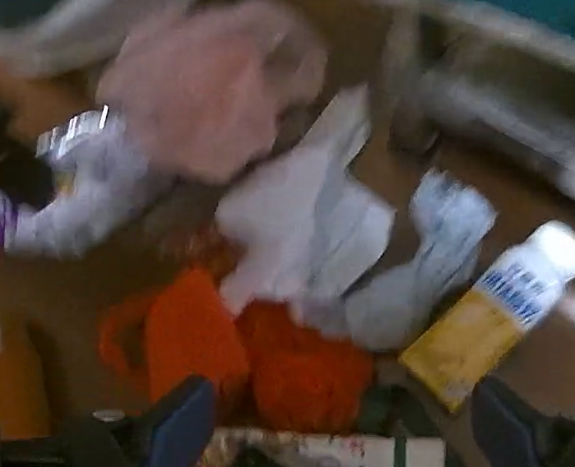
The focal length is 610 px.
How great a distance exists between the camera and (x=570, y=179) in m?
0.338

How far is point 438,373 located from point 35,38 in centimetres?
32.1

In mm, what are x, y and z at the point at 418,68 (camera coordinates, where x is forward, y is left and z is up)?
(336, -73, 95)

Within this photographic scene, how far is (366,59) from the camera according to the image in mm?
445

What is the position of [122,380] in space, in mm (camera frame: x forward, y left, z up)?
(410, 117, -101)

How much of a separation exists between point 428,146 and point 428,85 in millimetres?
57

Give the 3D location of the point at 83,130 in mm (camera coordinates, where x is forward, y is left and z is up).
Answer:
(435, 153, 77)

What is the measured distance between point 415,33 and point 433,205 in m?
0.101

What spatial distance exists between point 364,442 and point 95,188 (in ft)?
0.881

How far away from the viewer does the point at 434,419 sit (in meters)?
0.326

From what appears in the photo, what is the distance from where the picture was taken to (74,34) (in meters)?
0.365

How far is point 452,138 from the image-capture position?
15.21 inches

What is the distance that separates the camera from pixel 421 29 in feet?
1.025

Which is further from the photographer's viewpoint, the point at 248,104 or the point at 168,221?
the point at 168,221

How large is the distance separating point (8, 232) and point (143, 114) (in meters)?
0.153

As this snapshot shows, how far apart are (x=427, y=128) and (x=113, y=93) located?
0.668 ft

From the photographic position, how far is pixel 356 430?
1.045ft

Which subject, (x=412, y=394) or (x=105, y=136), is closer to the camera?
(x=412, y=394)

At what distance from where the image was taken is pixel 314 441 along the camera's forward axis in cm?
30.2

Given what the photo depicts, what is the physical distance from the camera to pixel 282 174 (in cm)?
39.9

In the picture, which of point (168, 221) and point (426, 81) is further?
point (168, 221)
